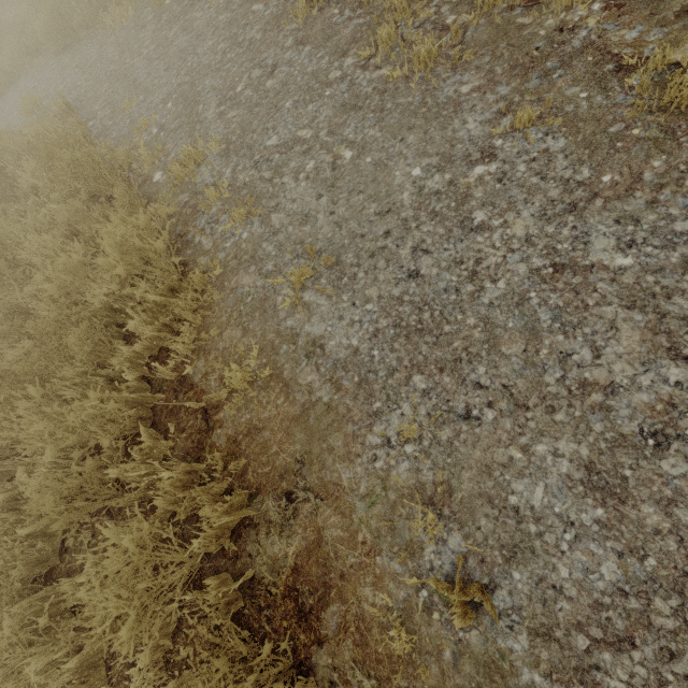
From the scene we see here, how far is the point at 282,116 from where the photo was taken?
3693 mm

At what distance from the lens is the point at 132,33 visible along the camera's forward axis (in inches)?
267

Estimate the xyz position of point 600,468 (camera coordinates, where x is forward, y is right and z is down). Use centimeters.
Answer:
(163, 121, 59)

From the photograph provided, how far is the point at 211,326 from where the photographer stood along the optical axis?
10.0 ft

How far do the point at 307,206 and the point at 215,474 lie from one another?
2.31 metres

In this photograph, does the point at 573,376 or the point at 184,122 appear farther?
the point at 184,122

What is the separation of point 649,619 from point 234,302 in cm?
313

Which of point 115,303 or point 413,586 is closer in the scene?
point 413,586

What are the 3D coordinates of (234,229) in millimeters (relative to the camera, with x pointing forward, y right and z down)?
(3381, -1072, -1125)

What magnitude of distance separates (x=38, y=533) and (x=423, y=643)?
10.2ft

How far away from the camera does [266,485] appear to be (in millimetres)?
2318

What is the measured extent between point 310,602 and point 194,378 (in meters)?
1.87

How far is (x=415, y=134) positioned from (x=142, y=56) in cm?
633

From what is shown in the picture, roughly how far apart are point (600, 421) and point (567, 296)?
0.70 m

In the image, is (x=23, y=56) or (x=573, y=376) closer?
(x=573, y=376)

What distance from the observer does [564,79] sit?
241 cm

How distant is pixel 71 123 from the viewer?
5883mm

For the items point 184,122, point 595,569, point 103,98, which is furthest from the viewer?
point 103,98

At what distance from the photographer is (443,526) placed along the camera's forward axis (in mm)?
1801

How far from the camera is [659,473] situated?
5.04 feet

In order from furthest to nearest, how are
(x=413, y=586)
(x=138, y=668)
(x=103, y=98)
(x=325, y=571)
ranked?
(x=103, y=98) > (x=138, y=668) > (x=325, y=571) > (x=413, y=586)

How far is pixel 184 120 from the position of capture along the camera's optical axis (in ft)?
15.1

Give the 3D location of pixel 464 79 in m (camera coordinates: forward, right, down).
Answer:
(2.79, 0.98, -2.15)
